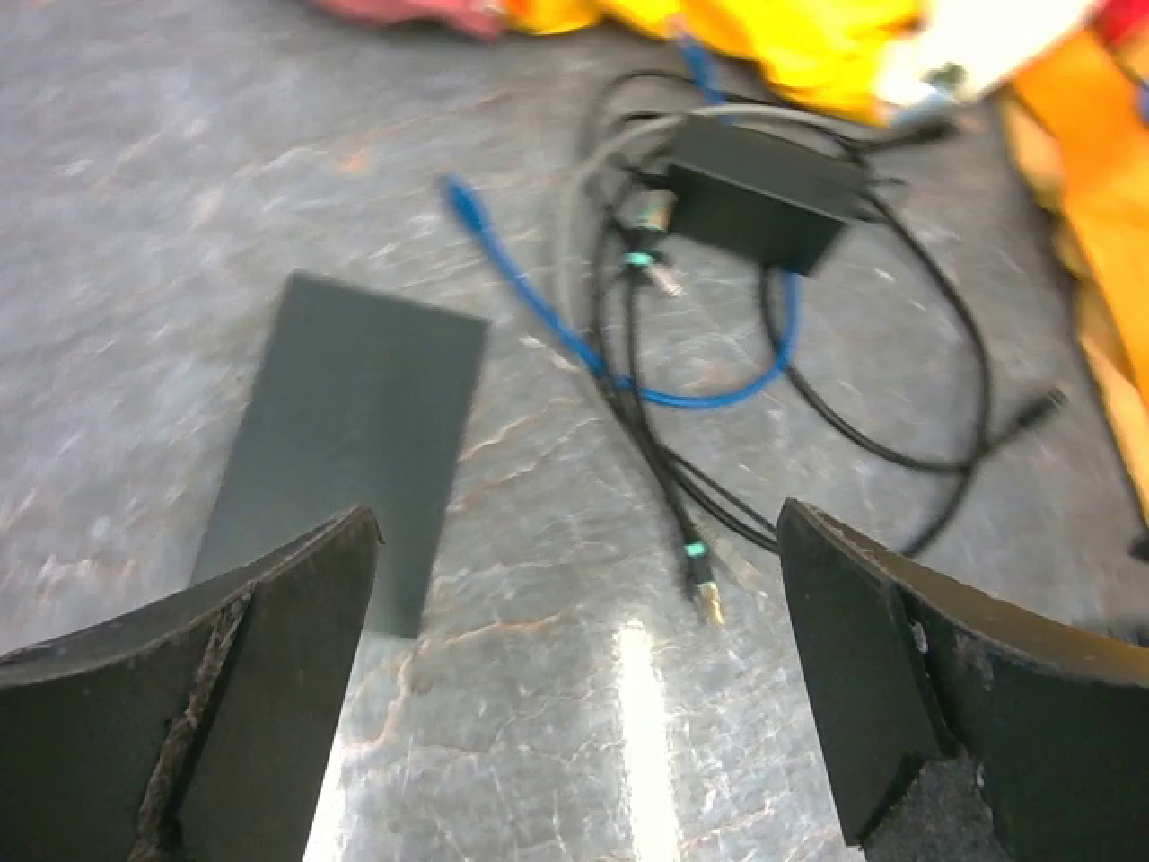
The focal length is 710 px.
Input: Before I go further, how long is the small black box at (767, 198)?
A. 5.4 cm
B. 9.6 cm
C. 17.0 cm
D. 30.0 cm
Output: B. 9.6 cm
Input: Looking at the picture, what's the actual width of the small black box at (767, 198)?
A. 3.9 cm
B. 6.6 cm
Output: B. 6.6 cm
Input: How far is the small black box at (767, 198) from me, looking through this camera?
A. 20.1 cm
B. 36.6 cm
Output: B. 36.6 cm
